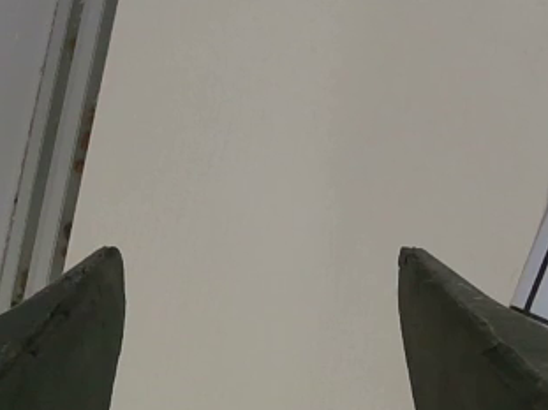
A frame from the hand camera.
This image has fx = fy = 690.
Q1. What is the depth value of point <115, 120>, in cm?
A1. It's 38.1 centimeters away.

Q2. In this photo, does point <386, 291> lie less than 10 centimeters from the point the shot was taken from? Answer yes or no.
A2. no

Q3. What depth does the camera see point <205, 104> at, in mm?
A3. 371 millimeters or so.

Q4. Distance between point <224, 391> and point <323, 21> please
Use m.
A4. About 0.201 meters, straight-line.

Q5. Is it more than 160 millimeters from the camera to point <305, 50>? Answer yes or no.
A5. yes

